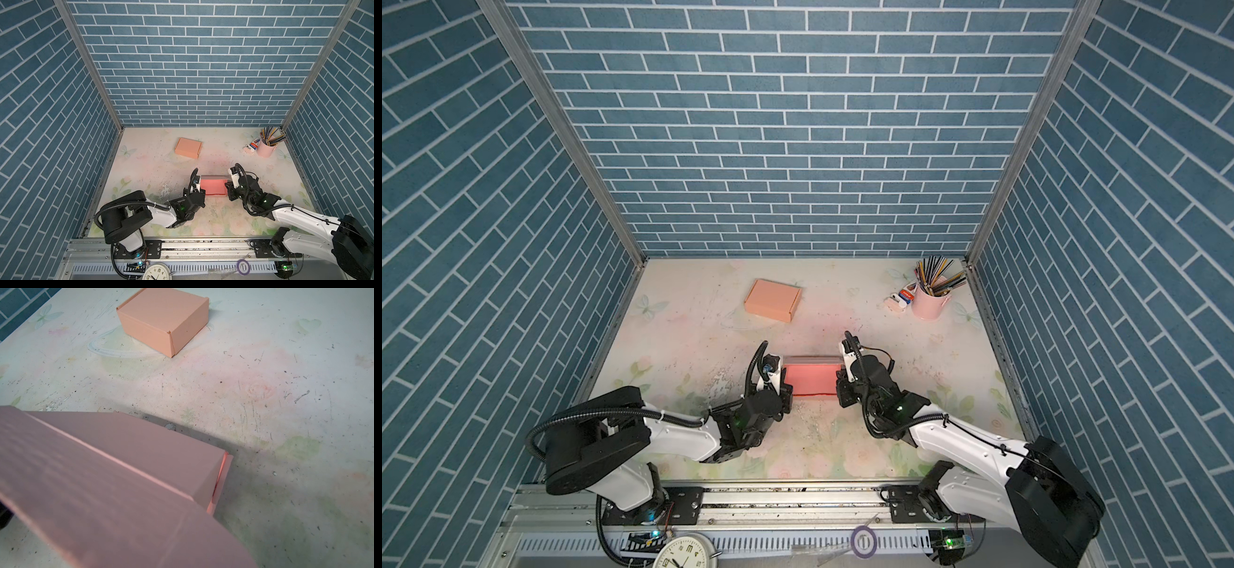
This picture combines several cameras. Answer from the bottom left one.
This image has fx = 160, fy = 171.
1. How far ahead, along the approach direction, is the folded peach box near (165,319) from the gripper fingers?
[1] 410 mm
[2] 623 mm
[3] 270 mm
3
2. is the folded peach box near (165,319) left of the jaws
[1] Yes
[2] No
1
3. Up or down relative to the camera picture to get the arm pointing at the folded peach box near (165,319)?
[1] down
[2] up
2
